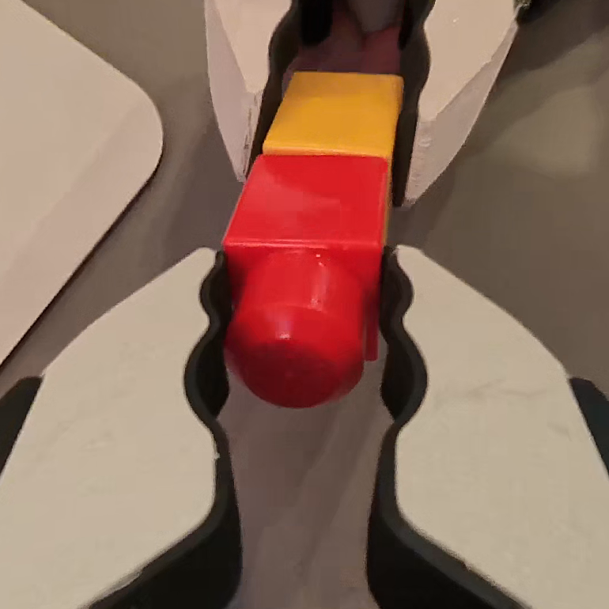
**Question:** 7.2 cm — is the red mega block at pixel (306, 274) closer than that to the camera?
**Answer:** Nope

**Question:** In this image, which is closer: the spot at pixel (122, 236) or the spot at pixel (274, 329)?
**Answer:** The spot at pixel (274, 329)

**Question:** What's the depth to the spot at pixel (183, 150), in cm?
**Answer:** 27.9 cm

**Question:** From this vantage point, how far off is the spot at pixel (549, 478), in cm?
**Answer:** 7.7 cm

